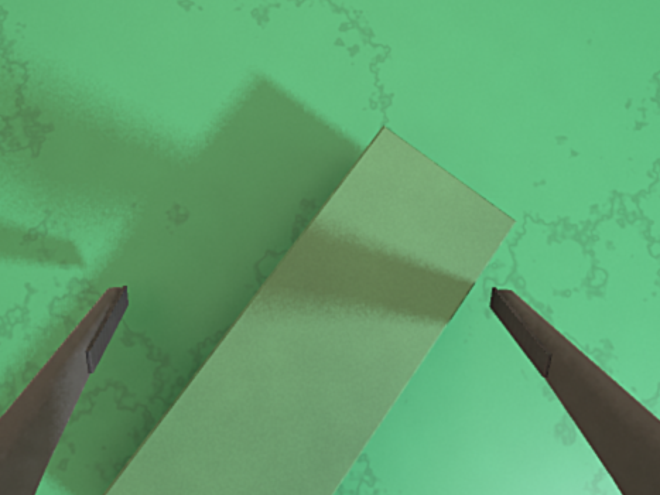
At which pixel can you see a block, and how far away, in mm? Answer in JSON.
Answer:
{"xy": [297, 382], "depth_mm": 145}

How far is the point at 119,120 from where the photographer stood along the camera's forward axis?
0.178 m

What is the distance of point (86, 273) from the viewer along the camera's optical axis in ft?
0.557

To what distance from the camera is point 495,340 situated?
7.47 inches

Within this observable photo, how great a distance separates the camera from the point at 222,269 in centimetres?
17.7

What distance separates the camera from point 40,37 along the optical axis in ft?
0.580

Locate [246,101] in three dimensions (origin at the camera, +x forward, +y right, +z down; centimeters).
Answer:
(18.6, -3.0, -5.2)

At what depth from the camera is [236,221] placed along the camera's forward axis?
0.180 m

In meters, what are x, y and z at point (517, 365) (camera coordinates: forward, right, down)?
(0.190, 0.060, 0.038)

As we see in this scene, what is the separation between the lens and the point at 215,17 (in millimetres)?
188

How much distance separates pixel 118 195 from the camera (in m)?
0.175
